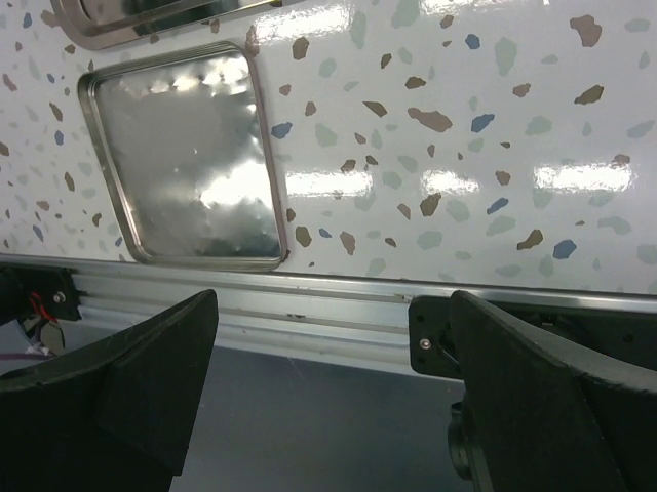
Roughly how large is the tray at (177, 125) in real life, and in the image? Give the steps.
True span ≈ 19.1 cm
Edge pixels: (160, 55), (206, 267)
Span in the image = √((206 − 160)² + (267 − 55)²) = 217 px
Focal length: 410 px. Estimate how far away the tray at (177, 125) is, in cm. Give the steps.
Depth = focal length × true span ÷ span in the image = 410 × 19.1 ÷ 217 = 36.1 cm
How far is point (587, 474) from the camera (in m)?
0.07
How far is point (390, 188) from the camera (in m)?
0.30
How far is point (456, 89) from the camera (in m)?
0.26
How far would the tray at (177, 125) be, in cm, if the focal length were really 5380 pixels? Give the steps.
Depth = focal length × true span ÷ span in the image = 5380 × 19.1 ÷ 217 = 473.5 cm
